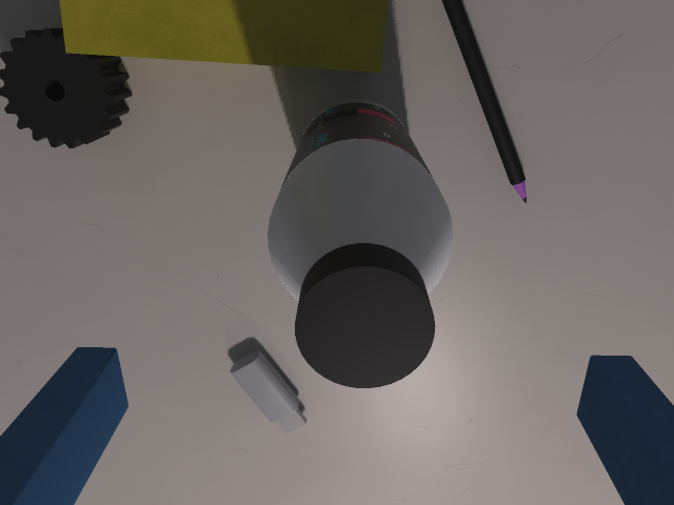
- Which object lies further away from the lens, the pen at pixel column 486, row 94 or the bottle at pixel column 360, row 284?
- I think the pen.
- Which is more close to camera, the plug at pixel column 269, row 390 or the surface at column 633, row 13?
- The surface at column 633, row 13.
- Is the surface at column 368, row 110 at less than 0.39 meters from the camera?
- yes
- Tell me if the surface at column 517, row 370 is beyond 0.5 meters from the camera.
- no
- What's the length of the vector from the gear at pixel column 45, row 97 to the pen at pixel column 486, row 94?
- Looks like 0.200 meters.
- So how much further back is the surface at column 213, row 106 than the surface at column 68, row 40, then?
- By about 0.054 meters.
